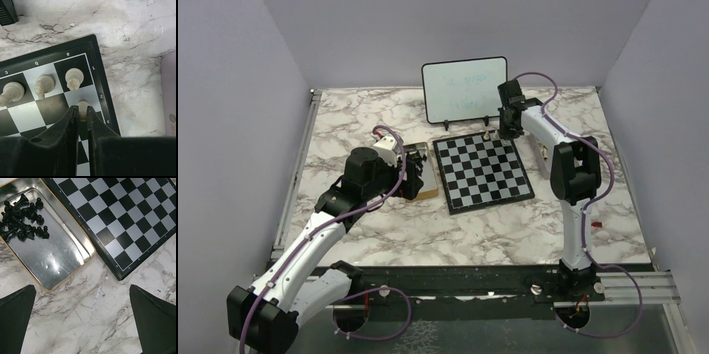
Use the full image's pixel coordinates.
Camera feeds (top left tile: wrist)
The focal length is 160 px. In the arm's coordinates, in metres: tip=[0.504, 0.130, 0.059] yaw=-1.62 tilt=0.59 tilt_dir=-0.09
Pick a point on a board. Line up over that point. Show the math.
Board: at (24, 121)
Going straight down, the gripper lands at: (83, 101)
Gap right in the image ≈ -0.066 m
Gap up in the image ≈ -0.022 m
Image right, in the arm's axes = (cos(yaw), sin(yaw)) = (cos(-1.62), sin(-1.62)) = (-0.049, -0.999)
Image up, in the arm's axes = (-sin(yaw), cos(yaw)) = (0.999, -0.049)
Move = gap right · image right + gap up · image up = -0.066 · (-0.049, -0.999) + (-0.022) · (0.999, -0.049) = (-0.019, 0.067) m
Goal = tip + move = (0.504, 0.130) + (-0.019, 0.067) = (0.485, 0.197) m
Distance to move = √((-0.019)² + 0.067²) = 0.070 m
Lined up to begin with (within 0.02 m)? 0.070 ≥ 0.02, so no
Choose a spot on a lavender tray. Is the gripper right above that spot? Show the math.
Lavender tray: at (174, 92)
Going straight down, the gripper lands at: (83, 101)
Gap right in the image ≈ 0.092 m
Gap up in the image ≈ 0.012 m
Image right, in the arm's axes = (cos(yaw), sin(yaw)) = (cos(-1.62), sin(-1.62)) = (-0.049, -0.999)
Image up, in the arm's axes = (-sin(yaw), cos(yaw)) = (0.999, -0.049)
Move = gap right · image right + gap up · image up = 0.092 · (-0.049, -0.999) + 0.012 · (0.999, -0.049) = (0.007, -0.092) m
Goal = tip + move = (0.504, 0.130) + (0.007, -0.092) = (0.511, 0.038) m
Distance to move = √(0.007² + (-0.092)²) = 0.092 m
Lined up (within 0.02 m)? 0.092 ≥ 0.02, so no
